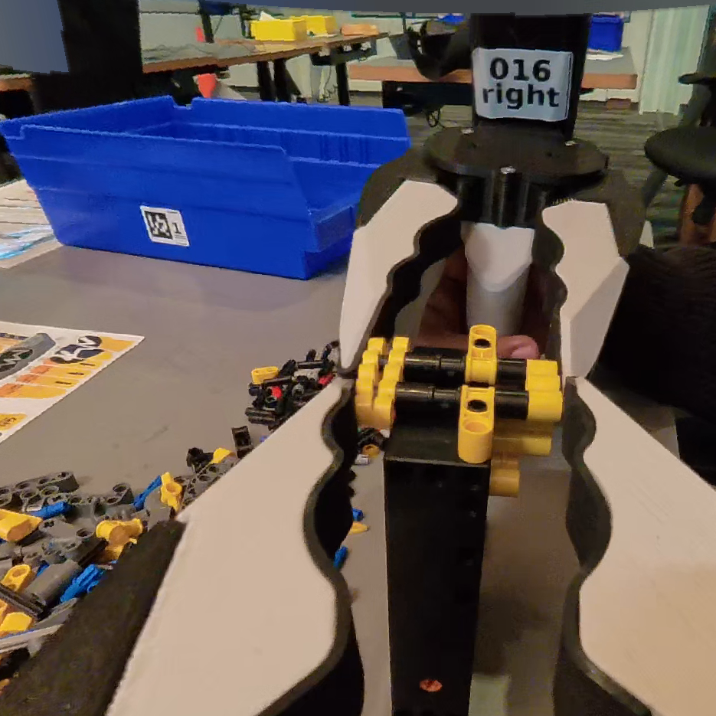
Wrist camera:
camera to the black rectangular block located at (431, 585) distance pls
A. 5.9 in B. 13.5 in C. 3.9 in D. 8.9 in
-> A
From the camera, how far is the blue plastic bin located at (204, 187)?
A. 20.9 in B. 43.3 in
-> A
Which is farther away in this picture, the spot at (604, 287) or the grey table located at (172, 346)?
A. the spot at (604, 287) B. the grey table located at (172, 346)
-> B
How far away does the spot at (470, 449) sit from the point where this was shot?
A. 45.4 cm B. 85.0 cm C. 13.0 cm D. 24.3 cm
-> C
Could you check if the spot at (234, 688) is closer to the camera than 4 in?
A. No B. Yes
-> B
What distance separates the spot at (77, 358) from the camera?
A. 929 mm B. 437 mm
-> B
